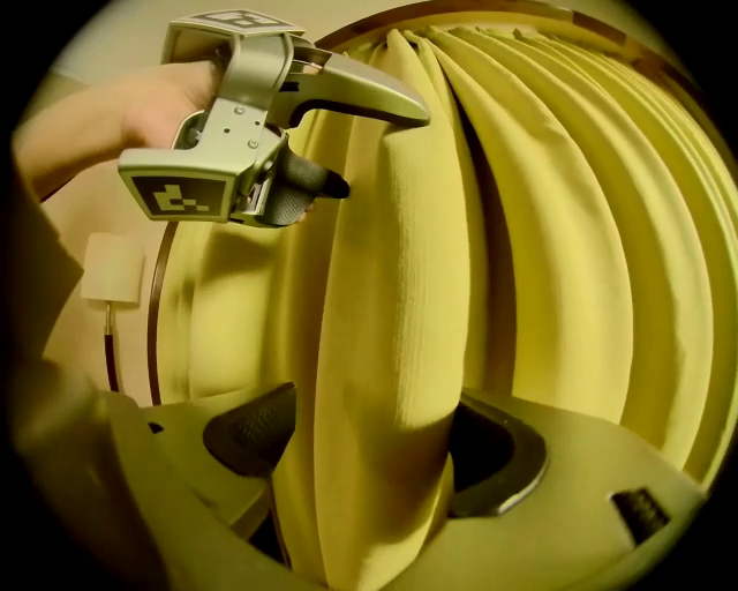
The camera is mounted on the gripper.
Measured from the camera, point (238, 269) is 0.233 metres away.
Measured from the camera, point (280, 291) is 0.192 metres away.
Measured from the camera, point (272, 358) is 0.183 metres away.
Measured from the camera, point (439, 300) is 0.061 metres away.
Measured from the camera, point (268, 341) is 0.184 metres away.
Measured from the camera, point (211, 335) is 0.194 metres away.
